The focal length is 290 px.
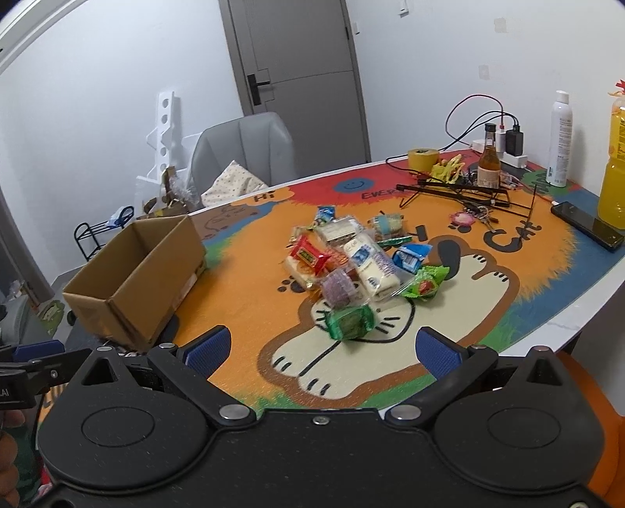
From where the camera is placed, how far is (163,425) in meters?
0.047

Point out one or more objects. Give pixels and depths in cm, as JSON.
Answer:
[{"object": "red wrapper", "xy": [311, 256], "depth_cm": 38.6}, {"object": "green packet", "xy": [350, 321], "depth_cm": 30.0}, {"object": "cartoon mat", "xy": [250, 289], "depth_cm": 42.1}]

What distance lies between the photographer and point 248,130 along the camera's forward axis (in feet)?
3.993

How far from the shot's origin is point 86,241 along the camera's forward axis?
2.003 meters

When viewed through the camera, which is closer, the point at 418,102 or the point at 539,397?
the point at 539,397

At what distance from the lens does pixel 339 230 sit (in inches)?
18.15

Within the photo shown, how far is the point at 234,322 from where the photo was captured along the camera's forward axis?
36.9 cm

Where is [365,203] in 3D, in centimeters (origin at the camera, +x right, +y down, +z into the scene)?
(9.2, -11.2, 58.8)

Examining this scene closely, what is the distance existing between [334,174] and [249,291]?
46.5 cm

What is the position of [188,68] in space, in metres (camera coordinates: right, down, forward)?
(-0.939, -1.346, 1.614)

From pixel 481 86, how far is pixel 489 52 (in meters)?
0.146

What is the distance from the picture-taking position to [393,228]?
45.0cm

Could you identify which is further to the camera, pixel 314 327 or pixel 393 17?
pixel 393 17

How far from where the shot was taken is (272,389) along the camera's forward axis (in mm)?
277

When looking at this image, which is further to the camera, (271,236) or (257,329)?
(271,236)

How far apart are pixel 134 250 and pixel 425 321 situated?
51.4 centimetres

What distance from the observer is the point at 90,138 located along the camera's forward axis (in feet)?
5.354

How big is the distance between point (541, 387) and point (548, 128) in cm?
90.1
